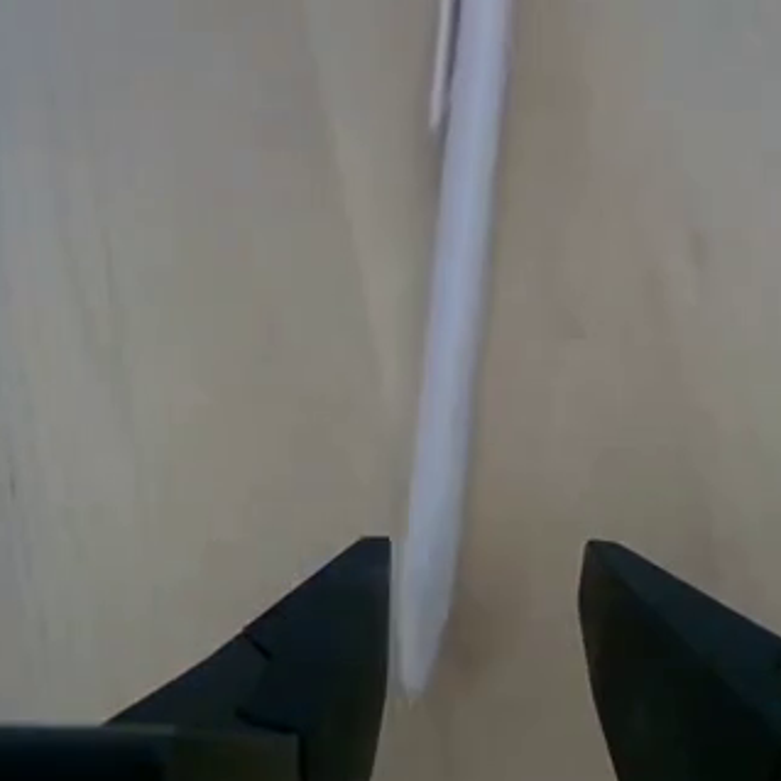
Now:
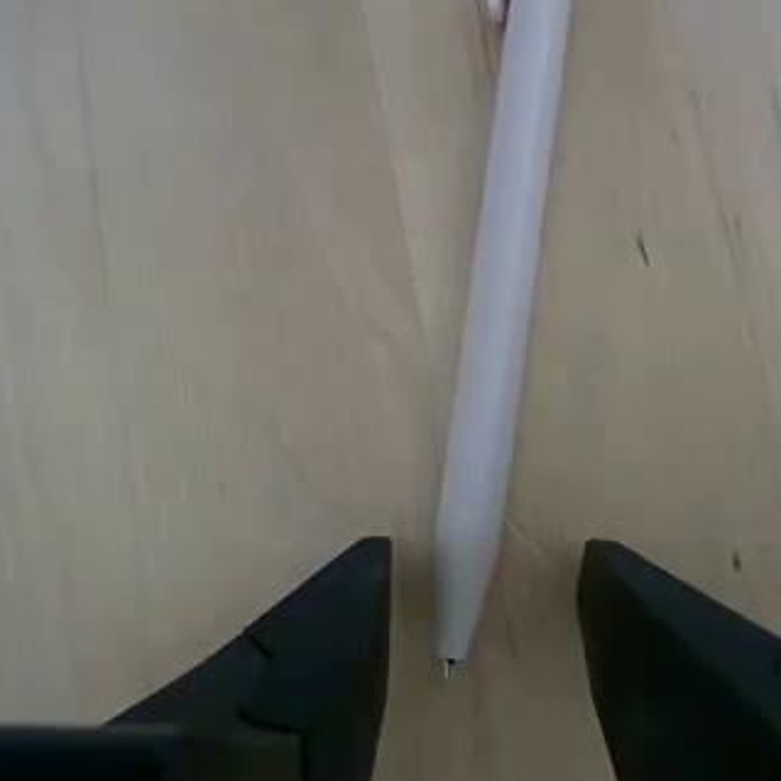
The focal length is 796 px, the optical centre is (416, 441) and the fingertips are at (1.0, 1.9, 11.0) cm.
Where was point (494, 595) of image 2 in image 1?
[453, 625]
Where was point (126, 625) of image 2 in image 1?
[148, 659]
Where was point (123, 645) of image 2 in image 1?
[146, 674]
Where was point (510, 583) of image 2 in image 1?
[465, 615]
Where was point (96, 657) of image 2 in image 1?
[124, 684]
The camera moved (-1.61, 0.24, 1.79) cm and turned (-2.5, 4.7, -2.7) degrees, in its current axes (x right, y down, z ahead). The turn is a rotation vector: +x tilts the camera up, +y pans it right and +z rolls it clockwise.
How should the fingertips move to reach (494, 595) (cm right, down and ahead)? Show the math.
In image 1: (453, 625)
Lens distortion: small
Corrected for the turn = (453, 625) rotated by (2.5, -4.7, 2.7) degrees = (380, 589)
Parallax in x = 380 − 494 = -114 px
Pixels from centre = 380 − 416 = -36 px
Depth = (focal length × move right − pixels from centre × move ahead) ÷ parallax = (796 × (-1.61) − (-36) × 1.79) ÷ (-114) = (-1281.56 − (-64.44)) ÷ (-114) = -1217.12 ÷ (-114) = 10.7 cm
Right of the camera = (x − centre x) × depth ÷ focal length = (494 − 416) × 10.7 ÷ 796 = 1.0 cm
Down from the camera = (y − centre y) × depth ÷ focal length = (595 − 441) × 10.7 ÷ 796 = 2.1 cm
From the fingertips = (right, down, depth) − fingertips = (1.0, 2.1, 10.7) − (1.0, 1.9, 11.0) = (0.0, 0.2, -0.3) cm
Would the fingertips close on that exact spot? yes
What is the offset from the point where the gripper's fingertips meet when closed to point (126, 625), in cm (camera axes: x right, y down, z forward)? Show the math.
In image 1: (148, 659)
Lens distortion: small
Corrected for the turn = (148, 659) rotated by (2.5, -4.7, 2.7) degrees = (67, 614)
Parallax in x = 67 − 126 = -59 px
Pixels from centre = 67 − 416 = -349 px
Depth = (focal length × move right − pixels from centre × move ahead) ÷ parallax = (796 × (-1.61) − (-349) × 1.79) ÷ (-59) = (-1281.56 − (-624.71)) ÷ (-59) = -656.85 ÷ (-59) = 11.1 cm
Right of the camera = (x − centre x) × depth ÷ focal length = (126 − 416) × 11.1 ÷ 796 = -4.0 cm
Down from the camera = (y − centre y) × depth ÷ focal length = (625 − 441) × 11.1 ÷ 796 = 2.6 cm
From the fingertips = (right, down, depth) − fingertips = (-4.0, 2.6, 11.1) − (1.0, 1.9, 11.0) = (-5.0, 0.7, 0.1) cm
Would the fingertips close on that exact spot? no
